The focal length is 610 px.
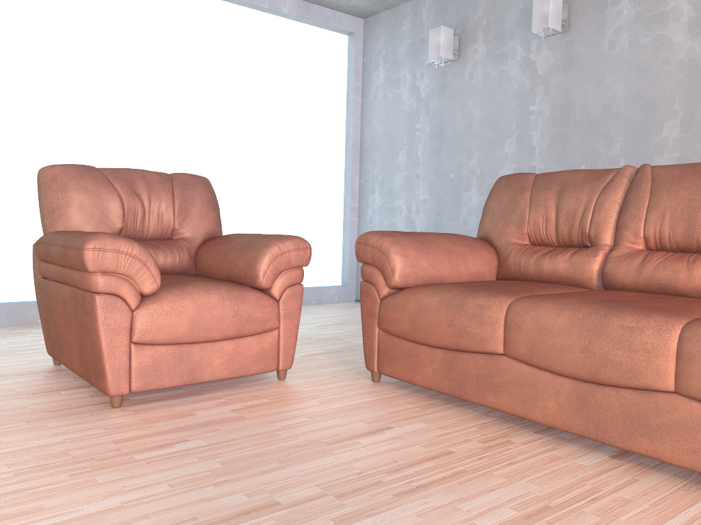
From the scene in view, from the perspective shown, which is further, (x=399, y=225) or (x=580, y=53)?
(x=399, y=225)

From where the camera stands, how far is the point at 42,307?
2.66 m

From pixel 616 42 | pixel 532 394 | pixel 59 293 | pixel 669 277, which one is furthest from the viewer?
pixel 616 42

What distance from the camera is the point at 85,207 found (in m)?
2.65

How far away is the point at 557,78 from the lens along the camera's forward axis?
12.6ft

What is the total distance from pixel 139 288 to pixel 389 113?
334 centimetres

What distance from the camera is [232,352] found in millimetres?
2419

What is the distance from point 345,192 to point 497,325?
344 cm

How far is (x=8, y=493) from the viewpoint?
148 centimetres

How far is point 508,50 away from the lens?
4.11 metres

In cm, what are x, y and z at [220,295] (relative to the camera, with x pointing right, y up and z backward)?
(-51, -13, -236)

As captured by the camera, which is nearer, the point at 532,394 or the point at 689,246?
the point at 532,394

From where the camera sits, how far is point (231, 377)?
2430 millimetres

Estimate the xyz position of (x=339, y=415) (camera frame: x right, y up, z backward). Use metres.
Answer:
(-0.04, -0.54, -2.16)

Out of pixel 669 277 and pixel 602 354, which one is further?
pixel 669 277

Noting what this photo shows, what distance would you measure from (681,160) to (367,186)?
102 inches

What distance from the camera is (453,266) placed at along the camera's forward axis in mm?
2669

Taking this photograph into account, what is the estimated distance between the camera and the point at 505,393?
6.75 feet

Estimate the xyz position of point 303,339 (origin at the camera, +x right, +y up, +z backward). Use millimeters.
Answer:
(-275, -451, -3559)

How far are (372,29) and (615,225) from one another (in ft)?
11.1

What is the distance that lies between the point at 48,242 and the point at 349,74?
352 centimetres

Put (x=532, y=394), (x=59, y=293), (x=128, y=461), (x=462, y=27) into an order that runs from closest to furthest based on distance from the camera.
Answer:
(x=128, y=461), (x=532, y=394), (x=59, y=293), (x=462, y=27)

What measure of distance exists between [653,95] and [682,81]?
16cm
